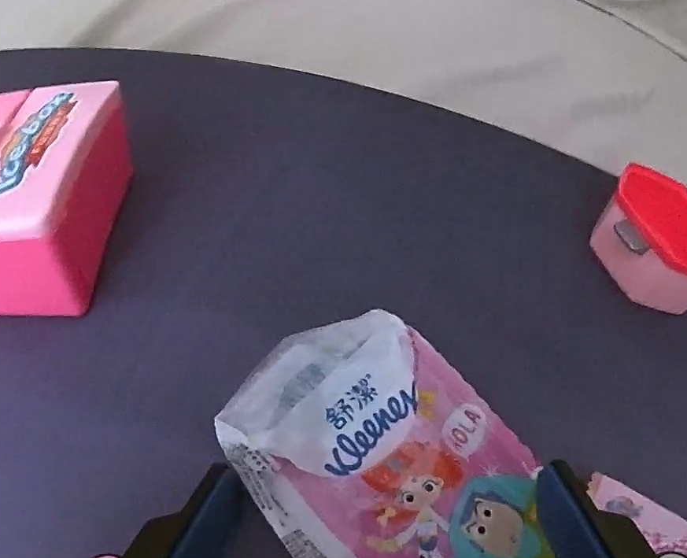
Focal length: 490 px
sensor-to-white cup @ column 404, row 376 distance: Not visible
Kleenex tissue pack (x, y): column 392, row 526
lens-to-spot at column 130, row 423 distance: 121 millimetres
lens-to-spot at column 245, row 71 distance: 237 millimetres
